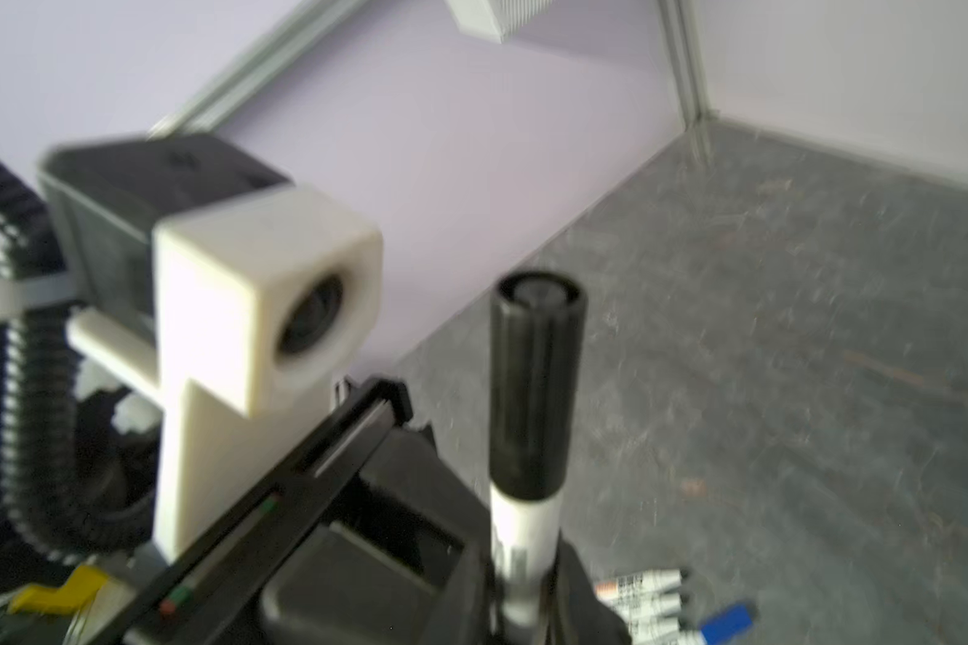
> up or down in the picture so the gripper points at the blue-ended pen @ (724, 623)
Down.
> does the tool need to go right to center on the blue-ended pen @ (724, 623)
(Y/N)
Y.
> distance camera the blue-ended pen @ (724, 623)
28.3 centimetres.
